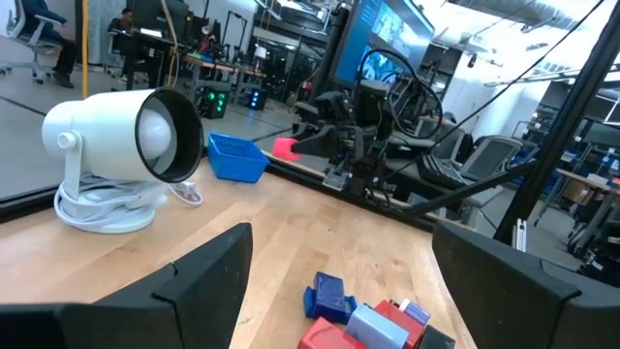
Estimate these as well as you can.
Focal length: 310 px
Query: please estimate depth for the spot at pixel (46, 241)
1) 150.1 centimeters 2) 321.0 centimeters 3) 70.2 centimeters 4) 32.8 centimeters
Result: 4
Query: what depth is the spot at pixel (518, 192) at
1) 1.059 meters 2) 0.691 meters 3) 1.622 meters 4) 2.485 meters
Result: 2
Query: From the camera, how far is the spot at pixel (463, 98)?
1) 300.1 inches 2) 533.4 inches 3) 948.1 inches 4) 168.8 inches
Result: 4
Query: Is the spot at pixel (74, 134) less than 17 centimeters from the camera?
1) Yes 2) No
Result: 2
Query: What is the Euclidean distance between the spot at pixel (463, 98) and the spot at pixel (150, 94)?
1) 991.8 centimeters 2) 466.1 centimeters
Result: 2
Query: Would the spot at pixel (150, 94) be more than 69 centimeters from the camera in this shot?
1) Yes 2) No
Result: 2
